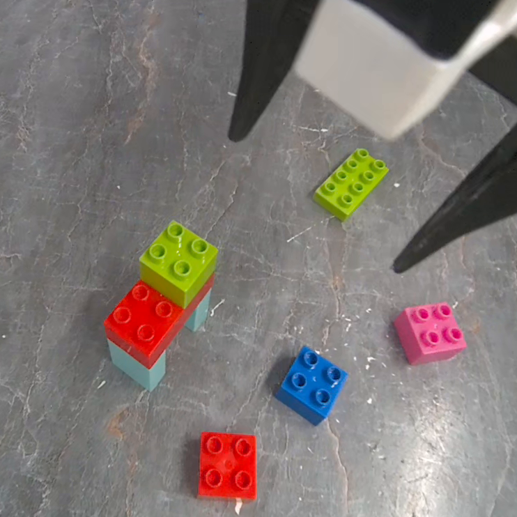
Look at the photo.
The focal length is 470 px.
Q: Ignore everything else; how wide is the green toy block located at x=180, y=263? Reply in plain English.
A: I'd say 3.5 cm.
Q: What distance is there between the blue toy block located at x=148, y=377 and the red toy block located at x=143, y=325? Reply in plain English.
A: About 4.2 cm, straight-line.
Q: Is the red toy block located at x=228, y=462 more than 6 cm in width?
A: Nope.
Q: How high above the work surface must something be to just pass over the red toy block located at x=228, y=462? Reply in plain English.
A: Its top is 2.3 cm up.
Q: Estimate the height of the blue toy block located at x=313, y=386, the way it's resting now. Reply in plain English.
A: I'd say 2.4 cm.
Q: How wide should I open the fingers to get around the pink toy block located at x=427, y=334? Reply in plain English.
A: 3.7 cm, roughly.
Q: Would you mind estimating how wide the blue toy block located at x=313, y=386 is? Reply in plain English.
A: Probably around 3.1 cm.
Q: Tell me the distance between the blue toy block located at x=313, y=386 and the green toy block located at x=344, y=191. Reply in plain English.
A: The distance is about 16.1 cm.
